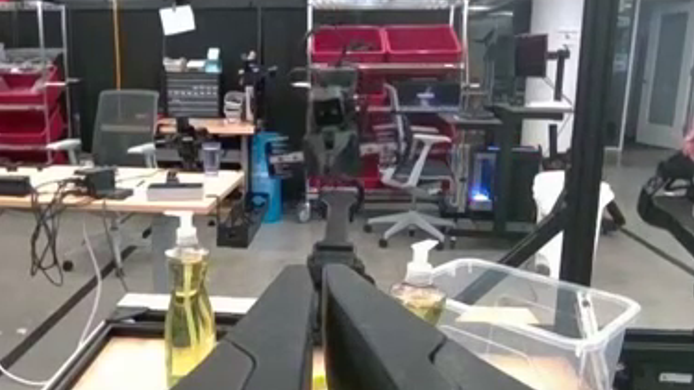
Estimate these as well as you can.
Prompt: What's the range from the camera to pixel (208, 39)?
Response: About 15.9 ft from the camera.

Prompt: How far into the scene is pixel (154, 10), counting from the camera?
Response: It's roughly 15.7 ft from the lens.

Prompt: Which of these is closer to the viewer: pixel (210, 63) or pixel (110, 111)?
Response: pixel (110, 111)

